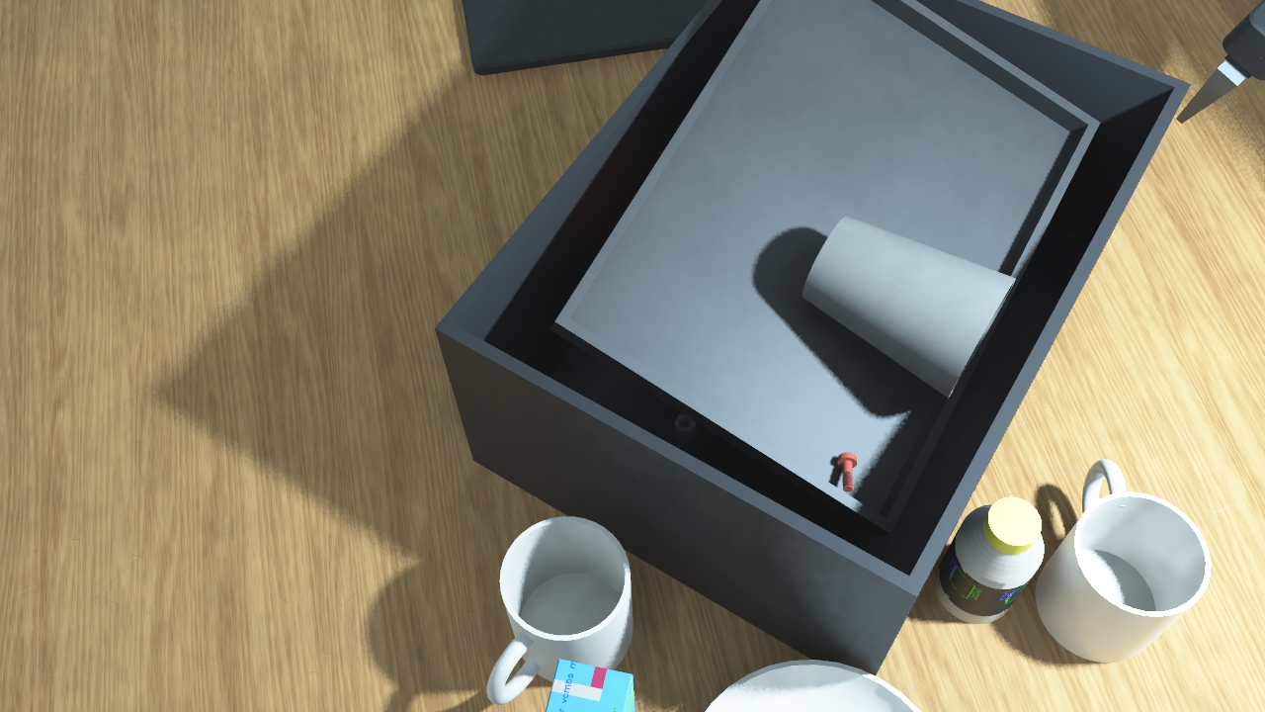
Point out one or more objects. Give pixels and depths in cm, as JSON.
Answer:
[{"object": "cup", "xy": [906, 299], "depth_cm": 68.7}]

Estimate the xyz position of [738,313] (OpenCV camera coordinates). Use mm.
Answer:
(64, -25, 743)

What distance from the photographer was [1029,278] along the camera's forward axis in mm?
905

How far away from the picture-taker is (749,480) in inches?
32.48

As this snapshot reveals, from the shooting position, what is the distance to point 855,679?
2.378ft

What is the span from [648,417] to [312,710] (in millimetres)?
289

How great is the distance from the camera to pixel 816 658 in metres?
0.757

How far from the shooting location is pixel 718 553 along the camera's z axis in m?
0.714

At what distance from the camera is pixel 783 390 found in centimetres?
73.8

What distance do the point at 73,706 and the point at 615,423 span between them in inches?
15.52

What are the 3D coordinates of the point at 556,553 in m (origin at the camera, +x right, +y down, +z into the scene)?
(-0.047, 0.122, 0.760)

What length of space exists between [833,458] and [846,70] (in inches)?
10.00

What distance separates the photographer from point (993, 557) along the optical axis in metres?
0.706

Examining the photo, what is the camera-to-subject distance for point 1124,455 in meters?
0.833

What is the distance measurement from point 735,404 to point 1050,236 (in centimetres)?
34.1

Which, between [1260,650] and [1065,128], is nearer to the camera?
[1260,650]

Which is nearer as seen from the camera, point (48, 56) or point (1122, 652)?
point (1122, 652)

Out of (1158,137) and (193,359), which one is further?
(193,359)
